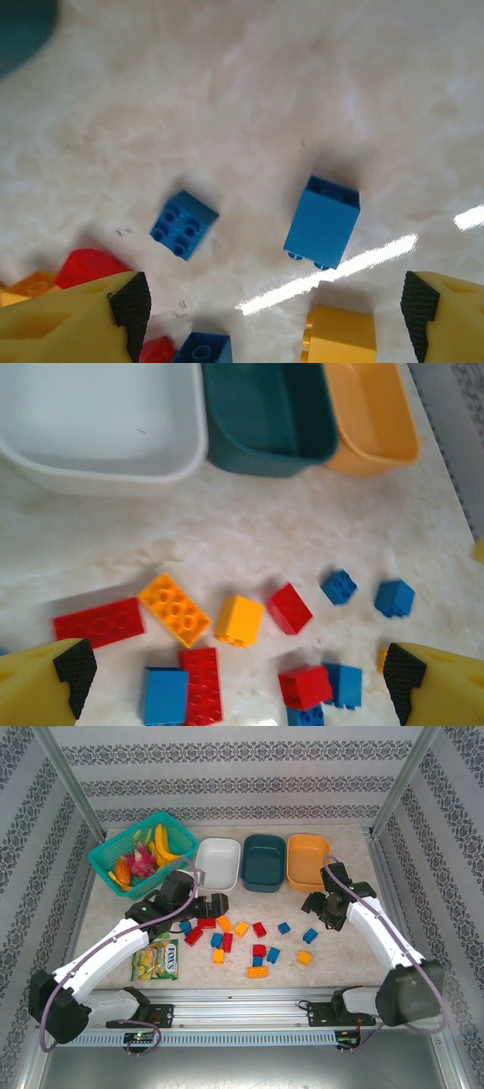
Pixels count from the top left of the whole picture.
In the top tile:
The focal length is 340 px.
From the lens, the teal tub at x=22, y=11 is about 19 cm away.
In the wrist camera view, aligning the jaws with the teal tub at x=22, y=11 takes a move of 15 cm left and 7 cm up.
The blue brick at x=322, y=220 is positioned to the gripper's right.
The remaining forward travel before the fingers are even with the blue brick at x=322, y=220 is 8 cm.
